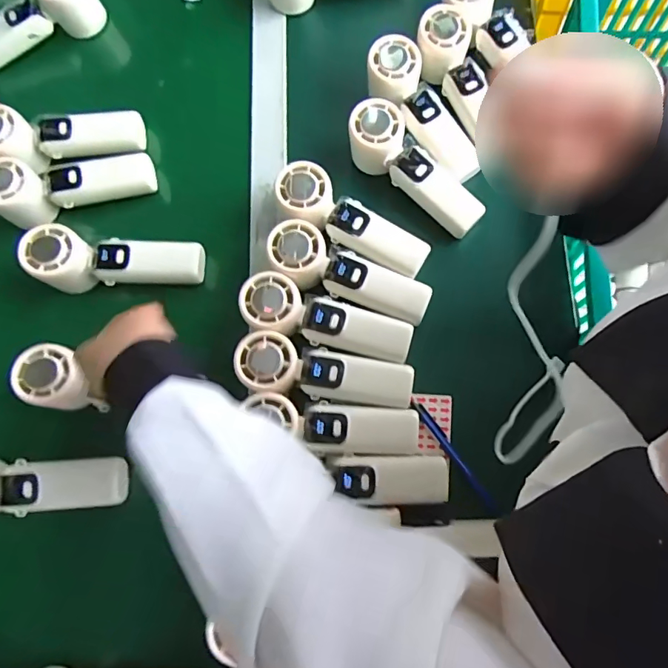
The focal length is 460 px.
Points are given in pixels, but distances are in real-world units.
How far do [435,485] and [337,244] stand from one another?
25.9 centimetres

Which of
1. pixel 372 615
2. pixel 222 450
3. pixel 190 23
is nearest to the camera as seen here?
pixel 372 615

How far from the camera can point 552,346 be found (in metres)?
0.44

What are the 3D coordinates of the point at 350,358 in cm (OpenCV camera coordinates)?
(1.9, 2.4, 44.3)

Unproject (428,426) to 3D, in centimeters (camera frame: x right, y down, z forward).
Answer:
(9.5, 9.2, 44.0)

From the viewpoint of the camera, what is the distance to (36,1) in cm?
58.2

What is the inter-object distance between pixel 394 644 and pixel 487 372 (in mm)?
303

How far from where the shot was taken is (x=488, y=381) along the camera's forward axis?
454 millimetres

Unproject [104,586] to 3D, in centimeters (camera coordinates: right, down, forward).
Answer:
(-29.7, 33.5, 63.2)

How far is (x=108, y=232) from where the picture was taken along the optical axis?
0.58m

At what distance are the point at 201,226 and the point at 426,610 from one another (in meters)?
0.46

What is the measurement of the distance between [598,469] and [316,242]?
335 mm

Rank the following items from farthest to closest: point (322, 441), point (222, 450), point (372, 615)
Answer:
point (322, 441), point (222, 450), point (372, 615)

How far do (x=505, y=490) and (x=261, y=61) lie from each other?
56.4 cm

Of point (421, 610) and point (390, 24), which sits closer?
point (421, 610)

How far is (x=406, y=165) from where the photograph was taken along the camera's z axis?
474mm

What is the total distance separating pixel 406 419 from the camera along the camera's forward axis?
43.1 cm

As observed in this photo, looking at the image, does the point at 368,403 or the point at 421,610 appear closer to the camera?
the point at 421,610

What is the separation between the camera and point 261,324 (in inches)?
17.19

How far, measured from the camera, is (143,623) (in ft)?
2.06

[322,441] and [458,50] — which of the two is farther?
[458,50]

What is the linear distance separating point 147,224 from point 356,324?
29.8cm

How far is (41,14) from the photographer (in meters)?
0.59
